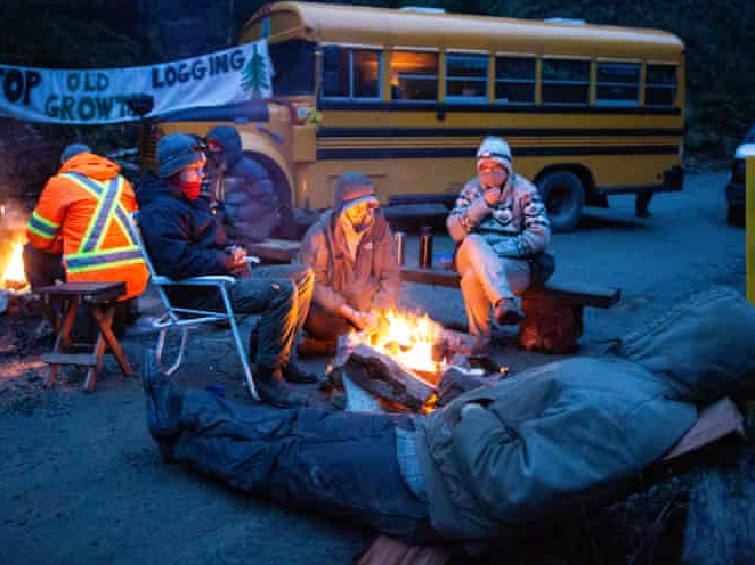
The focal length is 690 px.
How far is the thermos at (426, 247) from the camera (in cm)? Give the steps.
Edges: (425, 226), (425, 268)
Real size parallel to the image plane ≈ 36.3 cm
Size in the image = 268 - 226 = 42 px
Depth = focal length × real size / size in the image = 690 × 36.3 / 42 = 596.4 cm
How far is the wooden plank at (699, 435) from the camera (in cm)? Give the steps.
Edges: (662, 459), (744, 429)
Real size parallel to the image plane ≈ 26.3 cm
Size in the image = √((744 - 662)² + (459 - 429)²) = 87 px
Depth = focal length × real size / size in the image = 690 × 26.3 / 87 = 208.6 cm
